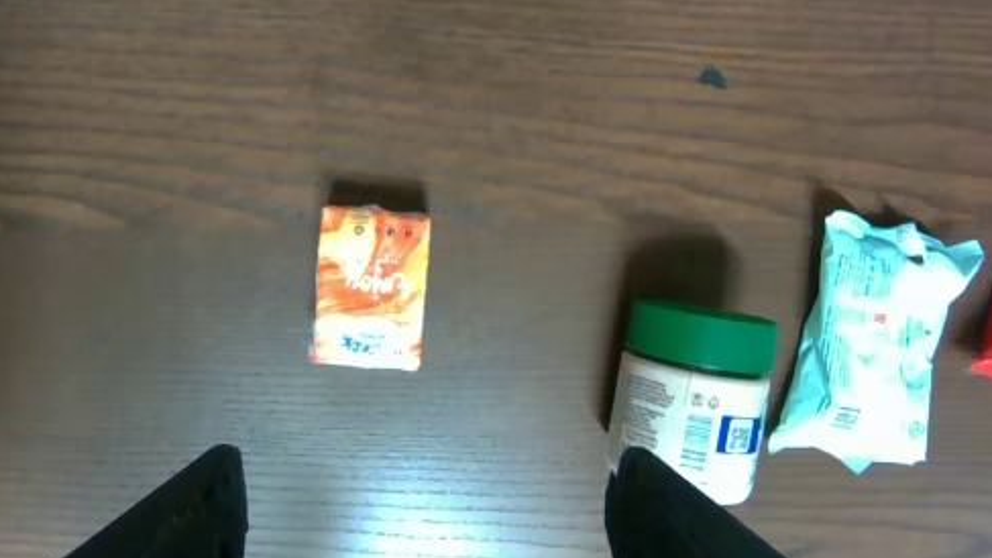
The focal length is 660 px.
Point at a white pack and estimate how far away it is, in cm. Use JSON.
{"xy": [895, 275], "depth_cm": 32.5}
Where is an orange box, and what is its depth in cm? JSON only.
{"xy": [373, 241], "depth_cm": 30.8}
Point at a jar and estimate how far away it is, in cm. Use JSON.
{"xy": [699, 351], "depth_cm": 28.6}
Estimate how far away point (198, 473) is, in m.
0.084
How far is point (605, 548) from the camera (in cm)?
35.5
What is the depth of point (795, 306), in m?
0.353
